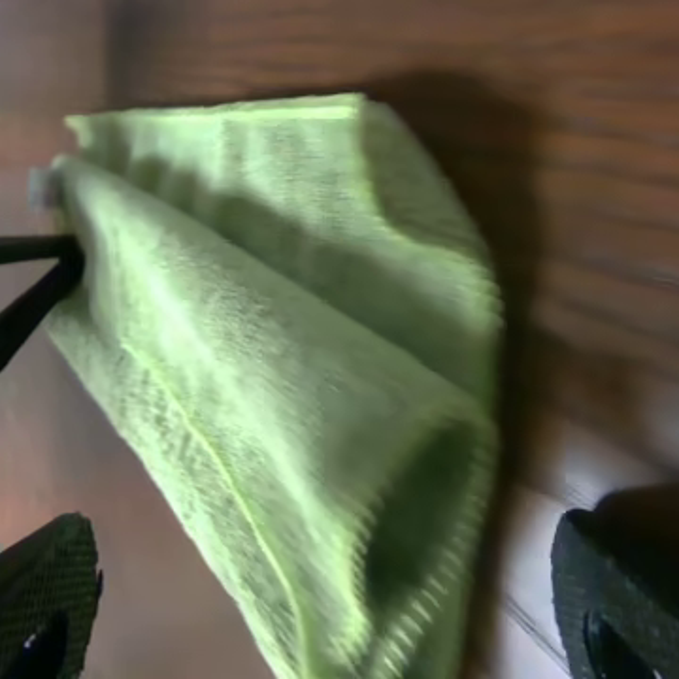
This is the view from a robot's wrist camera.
### Compute the x-y correction (end-effector frame, no approach) needed to point the gripper at the green cloth at [276, 331]. Report lengths in cm. Roughly is fine.
left: 1 centimetre and up: 2 centimetres

### remaining TCP advance to the green cloth at [276, 331], in cm? Roughly is fine.
4 centimetres

